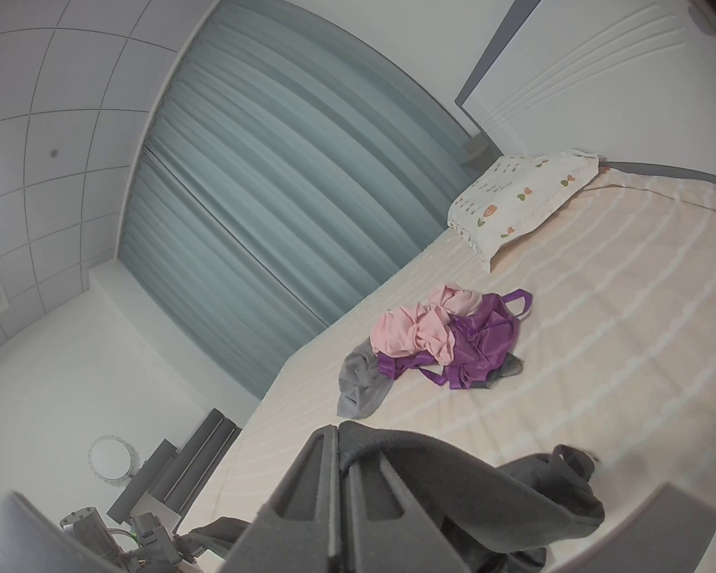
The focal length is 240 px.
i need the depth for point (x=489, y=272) 60 centimetres
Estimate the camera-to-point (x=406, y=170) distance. 142 centimetres
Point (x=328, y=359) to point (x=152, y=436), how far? 255 centimetres
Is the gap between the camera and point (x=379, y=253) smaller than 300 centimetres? yes
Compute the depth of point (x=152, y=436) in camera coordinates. 171 centimetres
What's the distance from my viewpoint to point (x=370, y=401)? 53 centimetres
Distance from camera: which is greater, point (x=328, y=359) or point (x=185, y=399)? point (x=185, y=399)
